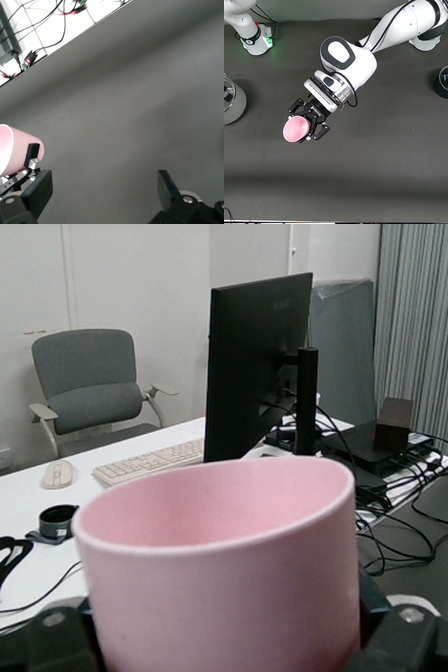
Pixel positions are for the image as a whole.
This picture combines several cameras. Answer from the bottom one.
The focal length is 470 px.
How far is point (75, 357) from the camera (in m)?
2.043
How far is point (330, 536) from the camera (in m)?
0.098
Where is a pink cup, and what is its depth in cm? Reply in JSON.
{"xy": [224, 578], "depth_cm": 8.8}
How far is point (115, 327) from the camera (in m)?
2.341
